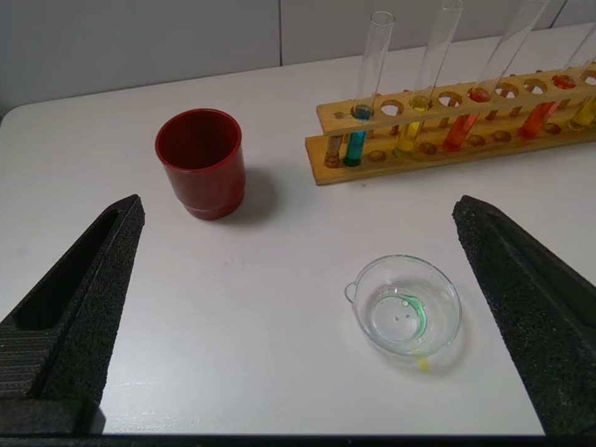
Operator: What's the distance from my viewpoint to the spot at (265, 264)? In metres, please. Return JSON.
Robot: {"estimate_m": 0.398}
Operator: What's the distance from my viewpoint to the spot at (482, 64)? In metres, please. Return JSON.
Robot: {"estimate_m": 0.558}
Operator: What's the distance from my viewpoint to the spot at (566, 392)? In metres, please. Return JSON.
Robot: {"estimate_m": 0.079}
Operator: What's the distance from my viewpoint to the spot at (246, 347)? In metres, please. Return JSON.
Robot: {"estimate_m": 0.356}
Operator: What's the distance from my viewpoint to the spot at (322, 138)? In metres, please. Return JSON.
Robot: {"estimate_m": 0.473}
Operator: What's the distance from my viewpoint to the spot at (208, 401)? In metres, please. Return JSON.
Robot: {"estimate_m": 0.331}
